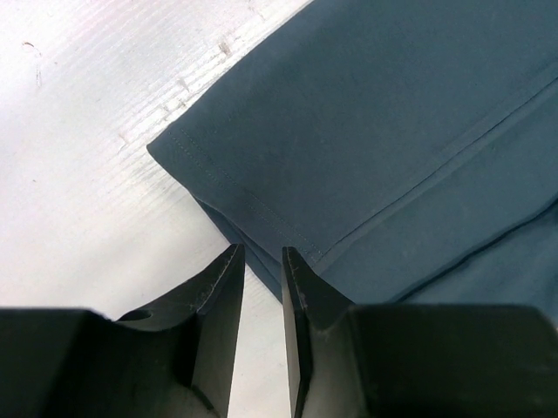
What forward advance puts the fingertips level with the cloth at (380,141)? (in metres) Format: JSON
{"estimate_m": 0.078}
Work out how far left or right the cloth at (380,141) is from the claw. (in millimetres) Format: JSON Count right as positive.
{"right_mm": 66}
